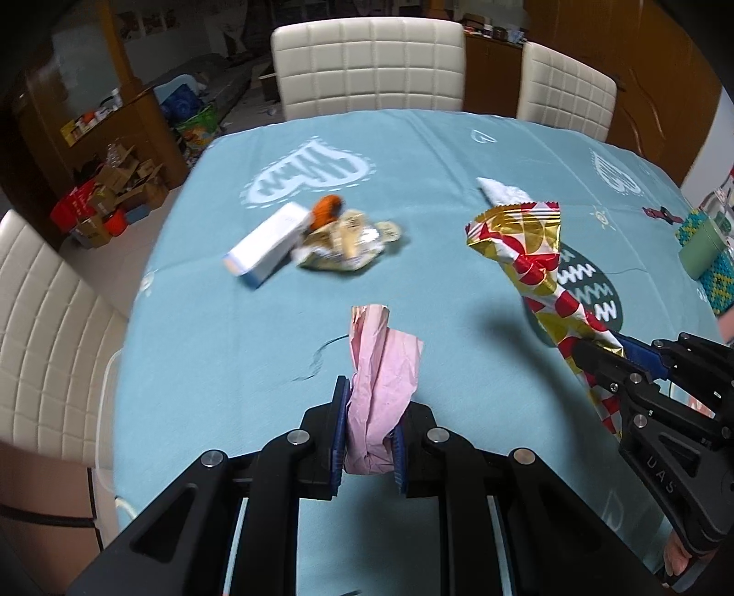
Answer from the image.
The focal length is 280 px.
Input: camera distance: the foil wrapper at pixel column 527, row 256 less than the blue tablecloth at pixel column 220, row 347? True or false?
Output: True
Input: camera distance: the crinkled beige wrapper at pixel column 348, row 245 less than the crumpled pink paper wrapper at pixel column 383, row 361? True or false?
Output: False
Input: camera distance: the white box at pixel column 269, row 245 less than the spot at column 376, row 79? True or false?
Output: True
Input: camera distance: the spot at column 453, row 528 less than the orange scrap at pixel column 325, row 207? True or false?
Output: True
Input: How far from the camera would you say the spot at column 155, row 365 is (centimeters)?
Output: Approximately 20 cm
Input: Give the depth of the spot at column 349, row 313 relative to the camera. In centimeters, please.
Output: Approximately 22 cm
